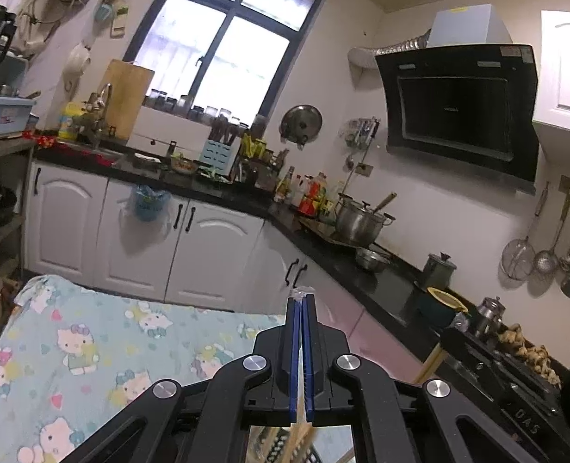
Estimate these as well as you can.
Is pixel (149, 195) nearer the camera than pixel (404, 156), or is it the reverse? Pixel (149, 195)
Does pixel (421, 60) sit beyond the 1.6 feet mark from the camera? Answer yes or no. Yes
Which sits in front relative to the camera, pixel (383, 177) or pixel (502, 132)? Pixel (502, 132)
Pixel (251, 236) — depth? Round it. 5 feet
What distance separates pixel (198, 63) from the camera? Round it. 5 feet
